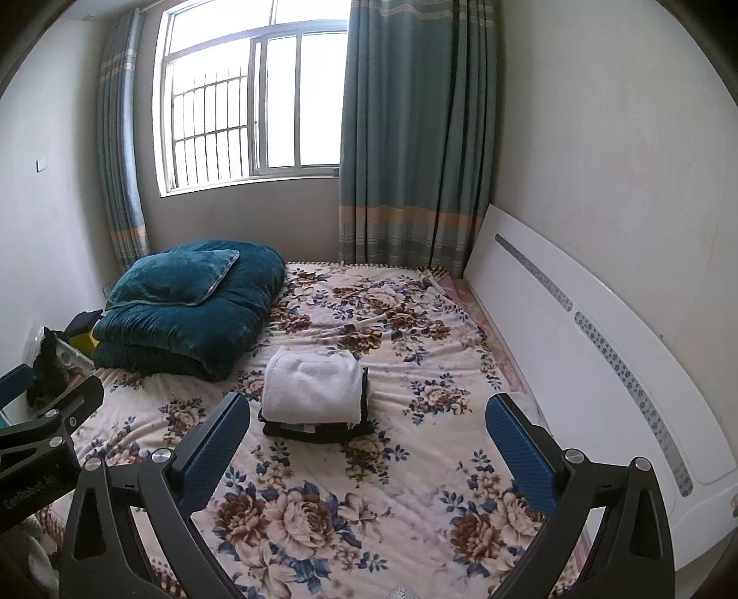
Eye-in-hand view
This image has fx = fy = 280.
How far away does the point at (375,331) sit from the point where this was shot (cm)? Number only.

123.9

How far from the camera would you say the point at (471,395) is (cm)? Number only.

95.8

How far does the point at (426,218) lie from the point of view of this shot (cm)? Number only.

173.9

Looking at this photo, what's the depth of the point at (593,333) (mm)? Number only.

708

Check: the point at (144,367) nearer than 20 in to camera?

no

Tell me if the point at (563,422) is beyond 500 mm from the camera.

yes

